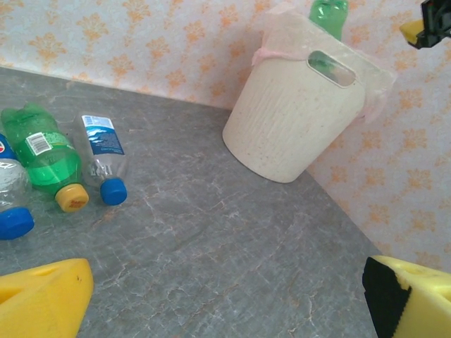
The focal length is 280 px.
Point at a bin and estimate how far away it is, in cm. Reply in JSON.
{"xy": [299, 120], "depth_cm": 52.8}
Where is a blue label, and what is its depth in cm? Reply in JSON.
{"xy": [107, 140], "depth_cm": 37.4}
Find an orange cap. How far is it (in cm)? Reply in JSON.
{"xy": [72, 198], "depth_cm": 29.9}
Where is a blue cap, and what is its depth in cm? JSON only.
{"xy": [15, 223], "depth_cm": 26.1}
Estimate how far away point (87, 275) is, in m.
0.095
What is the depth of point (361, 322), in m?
0.425
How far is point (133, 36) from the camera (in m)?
0.589
